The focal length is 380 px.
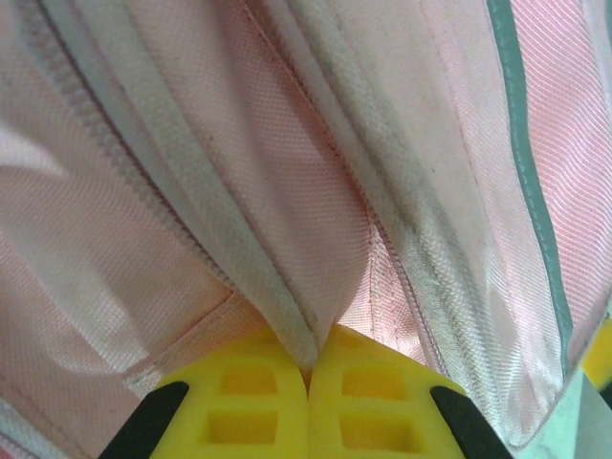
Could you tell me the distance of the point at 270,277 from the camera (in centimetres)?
6.5

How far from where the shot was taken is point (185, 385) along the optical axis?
63 millimetres

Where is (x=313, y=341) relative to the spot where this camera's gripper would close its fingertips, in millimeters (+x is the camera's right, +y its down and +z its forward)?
(1, -8, -24)

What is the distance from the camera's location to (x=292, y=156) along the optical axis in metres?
0.071

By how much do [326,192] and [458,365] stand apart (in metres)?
0.052

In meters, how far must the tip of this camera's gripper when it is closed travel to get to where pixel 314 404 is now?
0.036

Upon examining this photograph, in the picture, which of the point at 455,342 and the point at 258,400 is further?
the point at 455,342

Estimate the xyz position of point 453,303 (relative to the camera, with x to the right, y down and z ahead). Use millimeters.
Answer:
(32, 16, 80)

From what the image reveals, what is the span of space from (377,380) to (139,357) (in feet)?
0.156

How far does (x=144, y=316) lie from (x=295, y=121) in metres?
0.047

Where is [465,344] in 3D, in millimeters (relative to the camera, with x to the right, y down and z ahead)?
(36, 27, 85)

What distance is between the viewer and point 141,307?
2.84 inches

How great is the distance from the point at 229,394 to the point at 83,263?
1.40 inches

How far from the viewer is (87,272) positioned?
0.068 metres

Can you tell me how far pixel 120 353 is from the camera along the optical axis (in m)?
0.074

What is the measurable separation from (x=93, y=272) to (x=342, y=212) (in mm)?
49

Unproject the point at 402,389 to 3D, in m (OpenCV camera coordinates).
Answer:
(0.017, 0.028, 0.064)

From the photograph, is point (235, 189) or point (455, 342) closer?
point (235, 189)

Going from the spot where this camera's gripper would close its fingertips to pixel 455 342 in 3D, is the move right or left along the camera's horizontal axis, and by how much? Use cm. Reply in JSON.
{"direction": "right", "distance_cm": 3.3}

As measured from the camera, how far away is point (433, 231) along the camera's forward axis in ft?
0.245

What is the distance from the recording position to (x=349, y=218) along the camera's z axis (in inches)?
3.06

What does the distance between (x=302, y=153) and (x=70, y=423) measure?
73 mm

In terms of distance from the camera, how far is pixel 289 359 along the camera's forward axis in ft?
0.233
